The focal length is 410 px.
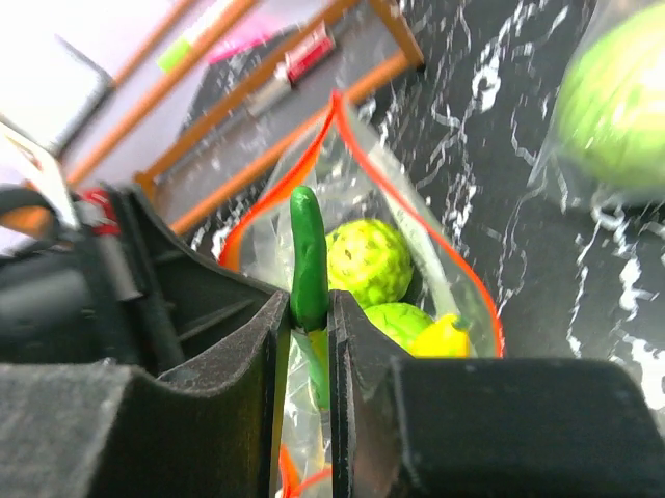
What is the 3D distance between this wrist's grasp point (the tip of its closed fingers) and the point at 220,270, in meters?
0.08

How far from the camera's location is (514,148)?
30.8cm

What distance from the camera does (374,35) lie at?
468mm

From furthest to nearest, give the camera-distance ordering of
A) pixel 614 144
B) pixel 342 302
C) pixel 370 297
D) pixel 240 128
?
pixel 240 128 > pixel 370 297 > pixel 614 144 > pixel 342 302

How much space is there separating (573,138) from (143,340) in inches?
9.15

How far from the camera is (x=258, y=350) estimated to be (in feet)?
0.28

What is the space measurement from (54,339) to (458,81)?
35.9cm

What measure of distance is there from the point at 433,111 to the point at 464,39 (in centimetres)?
7.8

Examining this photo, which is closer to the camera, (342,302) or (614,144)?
(342,302)

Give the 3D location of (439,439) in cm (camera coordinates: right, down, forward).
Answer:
(0.8, 1.4, 3.0)

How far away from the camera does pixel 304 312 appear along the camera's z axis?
0.423ft

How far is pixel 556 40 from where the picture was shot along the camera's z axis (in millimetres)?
320

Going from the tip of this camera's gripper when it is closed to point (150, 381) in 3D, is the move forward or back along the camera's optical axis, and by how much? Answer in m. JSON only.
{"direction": "back", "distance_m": 0.116}

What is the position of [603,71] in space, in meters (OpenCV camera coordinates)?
(0.131, -0.089, 0.197)

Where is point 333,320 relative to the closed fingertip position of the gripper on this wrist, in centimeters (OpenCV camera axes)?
(0.8, 0.2, -3.8)

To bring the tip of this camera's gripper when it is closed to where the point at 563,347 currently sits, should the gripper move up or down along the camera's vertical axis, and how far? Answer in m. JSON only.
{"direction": "down", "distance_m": 0.039}

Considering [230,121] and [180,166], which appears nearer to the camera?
[230,121]

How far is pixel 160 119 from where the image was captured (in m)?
0.71

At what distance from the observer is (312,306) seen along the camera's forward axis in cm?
12.8

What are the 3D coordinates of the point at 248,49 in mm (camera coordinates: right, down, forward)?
(-139, -336, 669)

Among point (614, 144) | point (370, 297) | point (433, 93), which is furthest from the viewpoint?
point (433, 93)

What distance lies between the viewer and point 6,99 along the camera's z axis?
153mm

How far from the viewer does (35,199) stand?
166mm

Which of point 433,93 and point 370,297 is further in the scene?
point 433,93

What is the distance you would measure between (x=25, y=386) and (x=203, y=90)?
2.568ft

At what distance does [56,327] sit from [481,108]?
0.33 metres

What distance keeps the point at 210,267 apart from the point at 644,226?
9.76 inches
